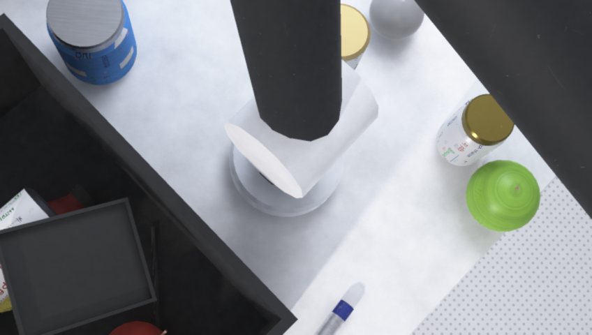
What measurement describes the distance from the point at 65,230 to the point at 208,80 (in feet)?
0.92

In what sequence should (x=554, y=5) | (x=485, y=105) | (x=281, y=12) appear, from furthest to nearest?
1. (x=485, y=105)
2. (x=281, y=12)
3. (x=554, y=5)

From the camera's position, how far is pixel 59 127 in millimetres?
865

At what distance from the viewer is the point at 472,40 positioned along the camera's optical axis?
34.1 cm

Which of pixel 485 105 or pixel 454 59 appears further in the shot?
pixel 454 59

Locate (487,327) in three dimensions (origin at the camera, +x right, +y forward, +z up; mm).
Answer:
(409, 1606, -342)

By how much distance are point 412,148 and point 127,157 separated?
364mm

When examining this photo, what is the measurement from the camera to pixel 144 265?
0.71 m

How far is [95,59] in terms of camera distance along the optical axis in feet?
2.62

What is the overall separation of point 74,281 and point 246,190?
224 millimetres

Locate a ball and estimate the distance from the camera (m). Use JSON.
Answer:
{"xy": [396, 18], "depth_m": 0.878}

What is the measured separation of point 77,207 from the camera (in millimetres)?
809

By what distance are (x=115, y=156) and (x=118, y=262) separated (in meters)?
0.14

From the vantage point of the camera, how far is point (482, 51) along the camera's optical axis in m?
0.34

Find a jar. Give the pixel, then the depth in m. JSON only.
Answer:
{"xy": [473, 131], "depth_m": 0.805}

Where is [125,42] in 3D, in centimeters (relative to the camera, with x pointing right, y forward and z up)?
(-18.5, 81.5, 13.5)

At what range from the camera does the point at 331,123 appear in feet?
2.18

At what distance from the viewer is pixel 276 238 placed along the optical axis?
2.842 feet

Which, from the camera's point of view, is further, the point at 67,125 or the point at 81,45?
the point at 67,125
